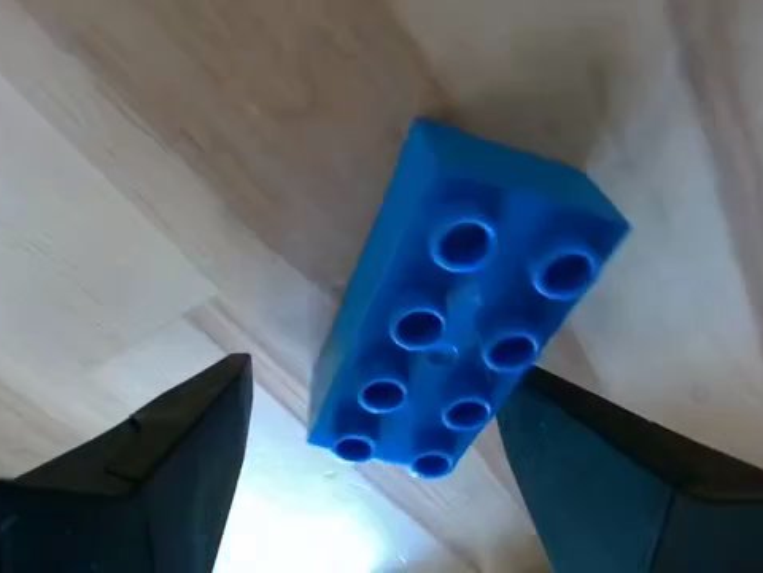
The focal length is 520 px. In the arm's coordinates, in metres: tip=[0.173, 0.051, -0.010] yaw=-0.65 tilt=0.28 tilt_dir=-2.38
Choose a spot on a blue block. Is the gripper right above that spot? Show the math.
Blue block: at (461, 344)
Going straight down, the gripper lands at: (383, 381)
Offset right in the image ~ 0.012 m
Offset up in the image ~ 0.020 m
Image right, in the arm's axes = (cos(yaw), sin(yaw)) = (cos(-0.65), sin(-0.65)) = (0.796, -0.605)
Image up, in the arm's axes = (-sin(yaw), cos(yaw)) = (0.605, 0.796)
Move = offset right * image right + offset up * image up = 0.012 * (0.796, -0.605) + 0.020 * (0.605, 0.796) = (0.022, 0.009) m
New position = tip + move = (0.173, 0.051) + (0.022, 0.009) = (0.195, 0.060) m
Distance to move = sqrt(0.022**2 + 0.009**2) = 0.024 m
Lined up (within 0.02 m)? 0.024 >= 0.02, so no
